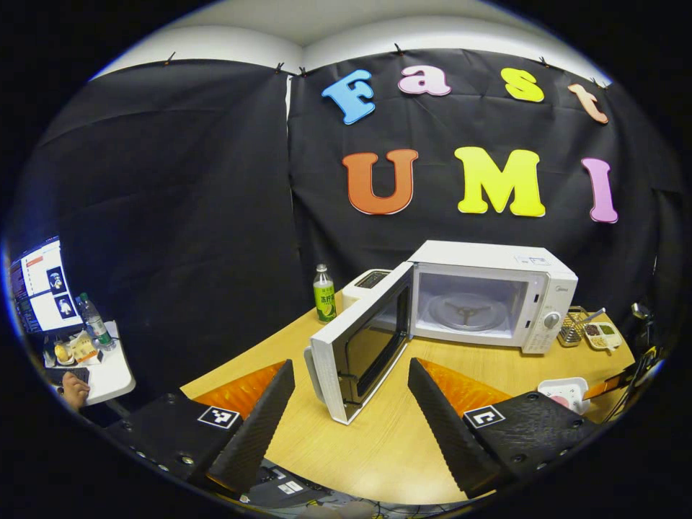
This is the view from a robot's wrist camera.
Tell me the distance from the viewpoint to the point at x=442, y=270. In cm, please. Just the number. 46.5
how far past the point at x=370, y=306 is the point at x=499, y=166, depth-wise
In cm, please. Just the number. 31.9
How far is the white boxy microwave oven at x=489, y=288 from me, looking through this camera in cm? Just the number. 60.4
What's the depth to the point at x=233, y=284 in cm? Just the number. 85.3
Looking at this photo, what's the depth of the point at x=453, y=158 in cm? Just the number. 71.3
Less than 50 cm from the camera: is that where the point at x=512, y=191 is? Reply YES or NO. NO
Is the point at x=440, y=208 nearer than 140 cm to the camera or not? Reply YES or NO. YES
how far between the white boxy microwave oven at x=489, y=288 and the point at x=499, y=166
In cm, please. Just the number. 51.0
